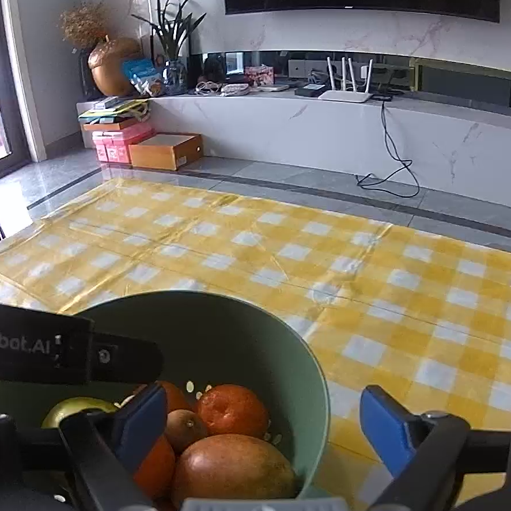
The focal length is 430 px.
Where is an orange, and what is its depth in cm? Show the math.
Location: (228, 409)
Opposite edges: (195, 407), (266, 412)
Size in pixels = √((266 − 195)² + (412 − 407)²) = 71 px
True size ≈ 4.4 cm
Depth = focal length × true size ÷ size in pixels = 430 × 4.4 ÷ 71 = 26.6 cm
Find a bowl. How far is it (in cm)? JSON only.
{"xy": [215, 339], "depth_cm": 28.7}
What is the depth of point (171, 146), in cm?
186.3
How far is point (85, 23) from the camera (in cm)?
193.8
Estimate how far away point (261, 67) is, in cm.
190.4
